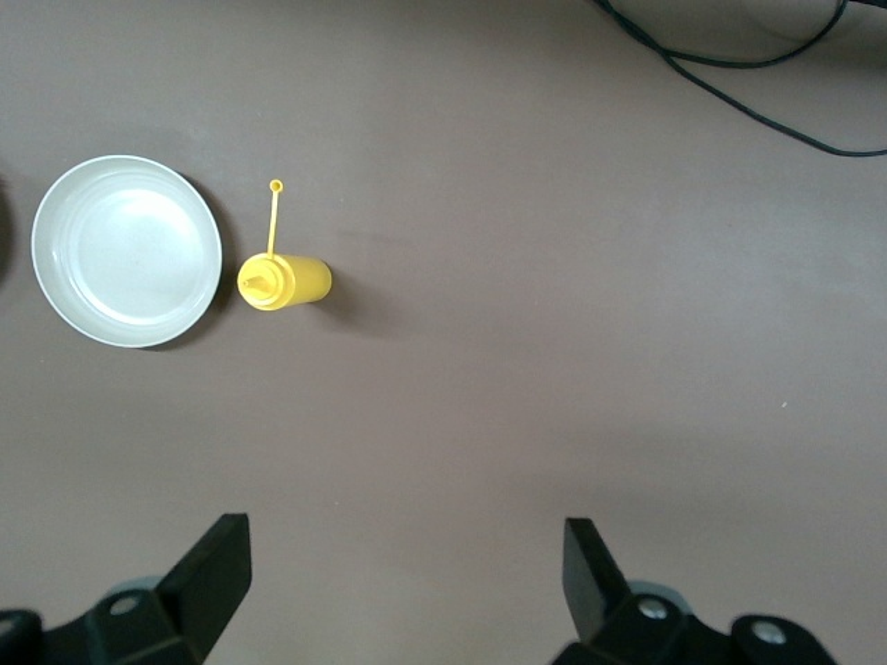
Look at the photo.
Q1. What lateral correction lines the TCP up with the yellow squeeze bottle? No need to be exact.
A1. 13 cm to the left

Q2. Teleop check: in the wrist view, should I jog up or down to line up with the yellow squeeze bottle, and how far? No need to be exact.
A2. 7 cm up

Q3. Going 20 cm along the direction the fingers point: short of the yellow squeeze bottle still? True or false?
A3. True

